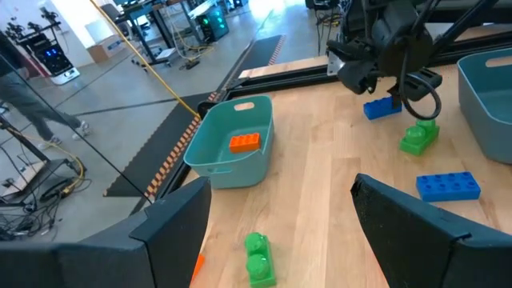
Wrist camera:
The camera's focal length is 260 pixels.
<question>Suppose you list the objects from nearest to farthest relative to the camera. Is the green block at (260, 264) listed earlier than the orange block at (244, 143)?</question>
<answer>Yes</answer>
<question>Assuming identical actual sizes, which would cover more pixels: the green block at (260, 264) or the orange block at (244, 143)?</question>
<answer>The green block</answer>
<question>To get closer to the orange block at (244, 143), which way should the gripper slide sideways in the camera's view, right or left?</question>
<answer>Left</answer>
